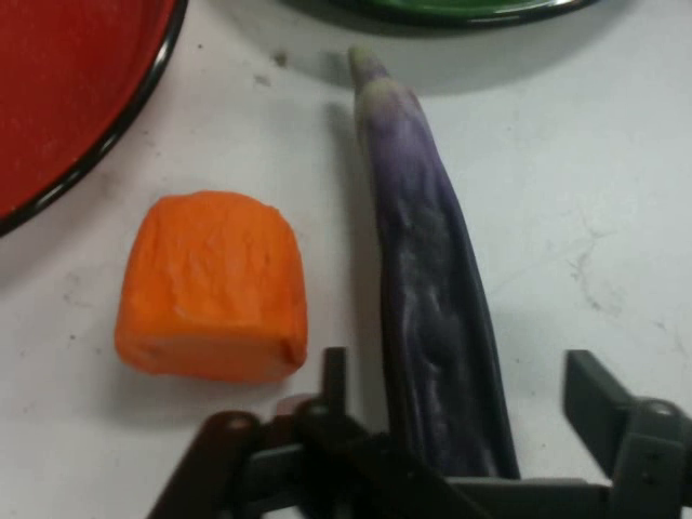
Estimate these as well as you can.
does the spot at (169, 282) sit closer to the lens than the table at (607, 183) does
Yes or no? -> yes
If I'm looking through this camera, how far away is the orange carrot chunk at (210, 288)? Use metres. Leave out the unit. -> 0.191
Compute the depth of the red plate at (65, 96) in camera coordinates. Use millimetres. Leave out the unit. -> 262
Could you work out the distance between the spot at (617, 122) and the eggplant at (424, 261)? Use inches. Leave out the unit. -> 4.1
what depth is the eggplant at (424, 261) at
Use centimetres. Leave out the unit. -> 21.1
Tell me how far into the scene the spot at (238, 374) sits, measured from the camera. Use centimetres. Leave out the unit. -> 21.2
